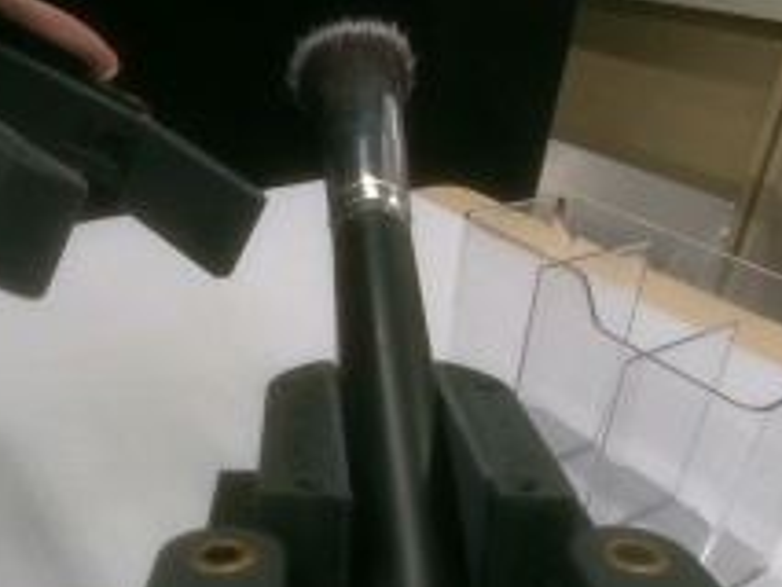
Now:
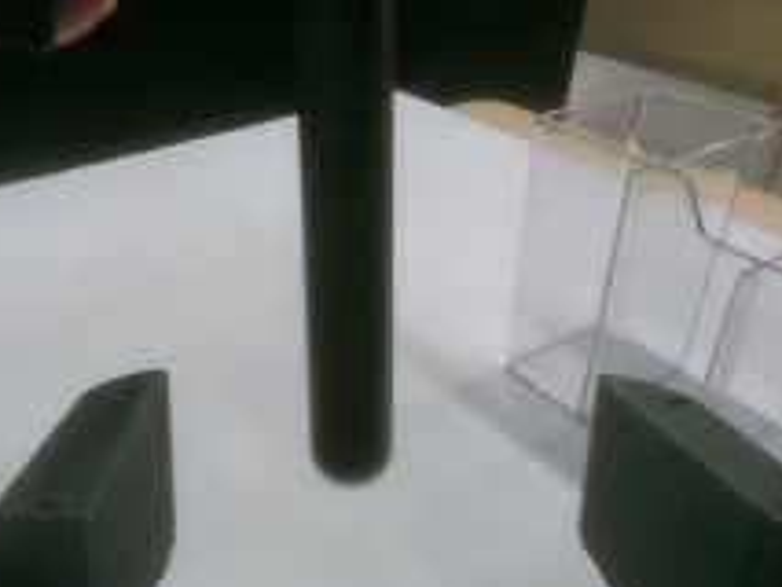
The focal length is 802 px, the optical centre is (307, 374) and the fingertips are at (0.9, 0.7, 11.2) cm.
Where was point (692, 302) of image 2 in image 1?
[595, 382]
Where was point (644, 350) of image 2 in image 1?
[559, 421]
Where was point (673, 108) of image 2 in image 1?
[589, 212]
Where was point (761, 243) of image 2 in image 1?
[655, 335]
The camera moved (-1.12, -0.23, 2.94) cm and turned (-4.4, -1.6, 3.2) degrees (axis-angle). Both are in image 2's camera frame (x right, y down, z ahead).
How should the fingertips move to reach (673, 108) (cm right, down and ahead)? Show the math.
Match in image 1: (589, 212)
Lens distortion: small
With the camera's turn undone = (589, 212) rotated by (4.4, 1.6, -3.2) degrees = (609, 128)
Shift in x = 609 - 673 = -64 px
Pixels from centre = 609 - 307 = 302 px
Depth = (focal length * move right - pixels from centre * move ahead) / shift = (802 * (-1.12) - 302 * 2.94) / (-64) = (-898.24 - 887.88) / (-64) = -1786.12 / (-64) = 27.9 cm
Right of the camera: about 12.9 cm
Down from the camera: about -9.4 cm
Offset = (right, down, depth) - fingertips = (12.9, -9.4, 27.9) - (0.9, 0.7, 11.2) = (12.0, -10.1, 16.7) cm
Is that point where the fingertips would close? no
